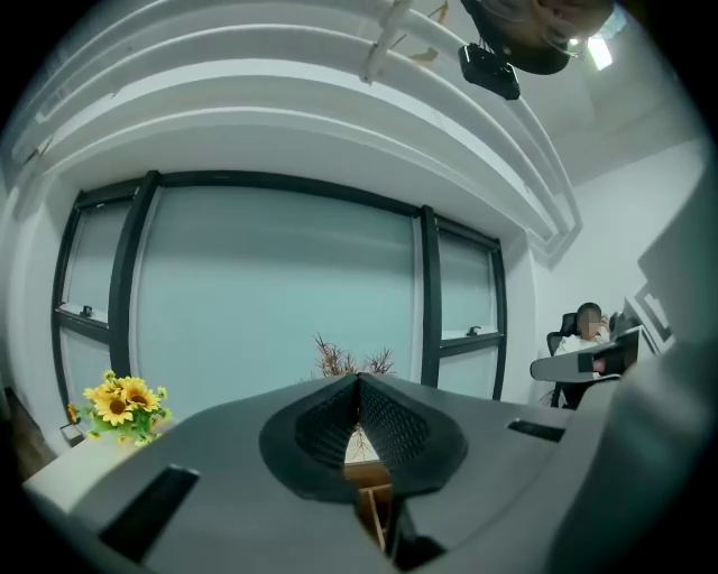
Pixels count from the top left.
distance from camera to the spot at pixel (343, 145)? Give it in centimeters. Roughly 57.3 cm.
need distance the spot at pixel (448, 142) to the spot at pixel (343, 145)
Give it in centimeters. They're about 59.6 cm apart.
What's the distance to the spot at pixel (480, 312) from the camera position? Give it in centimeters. Approximately 117.9 cm.
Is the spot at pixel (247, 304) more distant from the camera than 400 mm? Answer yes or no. yes
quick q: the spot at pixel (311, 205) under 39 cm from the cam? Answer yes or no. no
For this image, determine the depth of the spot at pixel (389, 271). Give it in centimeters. 92.9 cm, roughly.
